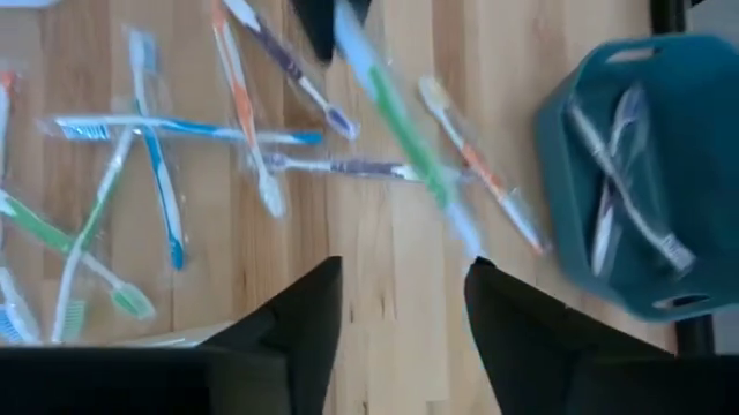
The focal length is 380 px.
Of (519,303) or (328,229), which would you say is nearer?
(519,303)

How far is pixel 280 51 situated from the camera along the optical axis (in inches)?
12.17

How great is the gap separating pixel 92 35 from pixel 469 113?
310 mm

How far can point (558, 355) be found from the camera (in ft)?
0.204

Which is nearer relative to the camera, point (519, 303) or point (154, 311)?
point (519, 303)

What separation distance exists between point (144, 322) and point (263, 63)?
222 mm

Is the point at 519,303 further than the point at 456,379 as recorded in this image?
No

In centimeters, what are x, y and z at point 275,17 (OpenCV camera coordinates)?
(-7.8, -16.0, 31.1)

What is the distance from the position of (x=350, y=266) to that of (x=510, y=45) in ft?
0.814

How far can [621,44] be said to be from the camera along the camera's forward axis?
26.8 centimetres

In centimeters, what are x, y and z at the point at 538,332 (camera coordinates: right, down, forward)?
(3.1, 2.2, 6.8)

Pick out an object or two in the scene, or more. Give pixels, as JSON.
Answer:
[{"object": "held toothbrush", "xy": [398, 129]}]

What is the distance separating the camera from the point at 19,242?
270 millimetres

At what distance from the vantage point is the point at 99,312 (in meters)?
0.276

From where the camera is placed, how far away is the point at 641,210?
13.06 inches

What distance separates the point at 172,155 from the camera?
0.956ft

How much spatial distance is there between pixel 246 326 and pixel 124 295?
0.889 feet

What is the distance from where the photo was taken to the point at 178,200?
0.291 meters
